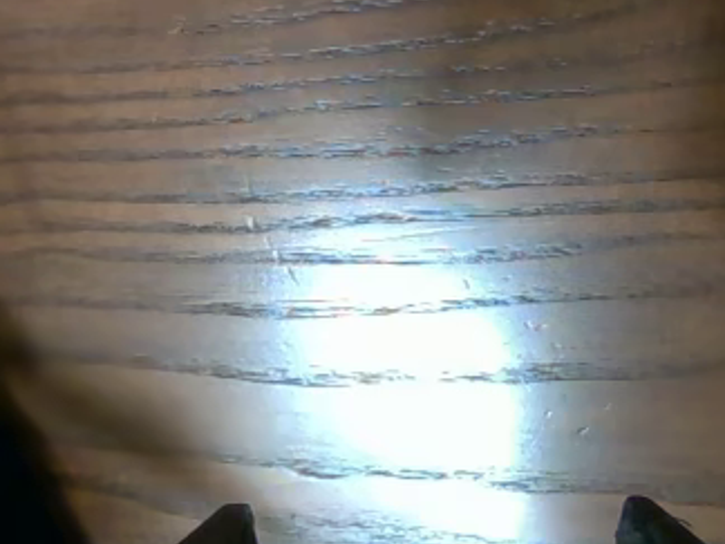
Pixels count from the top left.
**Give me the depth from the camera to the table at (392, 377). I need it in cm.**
15.0 centimeters.

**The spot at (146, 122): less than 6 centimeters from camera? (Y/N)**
N.

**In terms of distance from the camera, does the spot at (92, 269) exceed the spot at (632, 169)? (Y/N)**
Y.

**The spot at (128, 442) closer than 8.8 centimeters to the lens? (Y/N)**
N.

